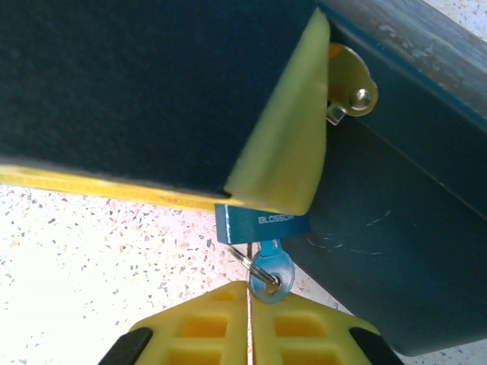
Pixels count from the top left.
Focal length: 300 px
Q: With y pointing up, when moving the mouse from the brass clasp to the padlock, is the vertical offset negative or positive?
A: Negative
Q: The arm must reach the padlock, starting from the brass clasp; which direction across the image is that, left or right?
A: Left
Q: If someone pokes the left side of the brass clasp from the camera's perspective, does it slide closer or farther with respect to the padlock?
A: Farther
